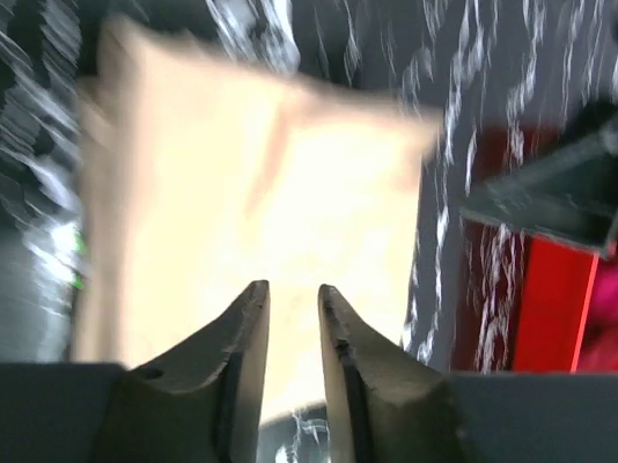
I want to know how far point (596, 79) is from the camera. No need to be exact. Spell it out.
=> Fifty-eight centimetres.
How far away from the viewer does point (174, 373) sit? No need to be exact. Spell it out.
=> Seven centimetres.
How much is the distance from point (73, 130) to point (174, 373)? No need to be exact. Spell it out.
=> Eighteen centimetres.
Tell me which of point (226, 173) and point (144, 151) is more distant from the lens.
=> Point (226, 173).
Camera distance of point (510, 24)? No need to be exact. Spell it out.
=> Forty-three centimetres.
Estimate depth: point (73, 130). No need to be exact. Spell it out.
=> Twenty-one centimetres.
